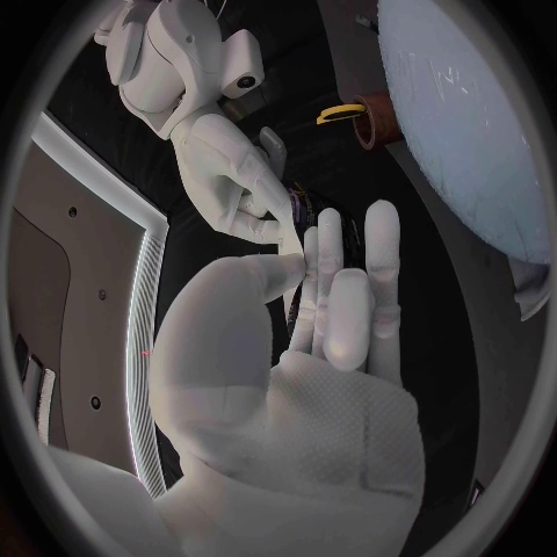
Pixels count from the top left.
Does the spot at pixel (165,277) lie beyond 190 cm of the camera?
Options: Yes | No
Answer:
No
distance from camera to the spot at pixel (179,223)?
Options: 62.9 cm | 245.5 cm | 124.2 cm
Answer:
124.2 cm
Tell me the distance from the viewpoint to the spot at pixel (163,254).
Options: 75.5 cm | 46.3 cm | 123.1 cm
Answer:
123.1 cm
How far back from the lens is the spot at pixel (217,247)?
Options: 91.7 cm | 279.2 cm | 132.9 cm | 192.6 cm
Answer:
91.7 cm
the camera and the spot at pixel (344,109) less than 30 cm apart?
Options: No | Yes
Answer:
Yes
does the spot at pixel (187,212) sit closer to the lens than the spot at pixel (301,154) does
Options: No | Yes
Answer:
No
Roughly how far is the spot at pixel (217,247) from the spot at pixel (344,109) in the actual scene?
Options: 46.8 cm | 88.6 cm | 317.3 cm | 167.7 cm
Answer:
88.6 cm
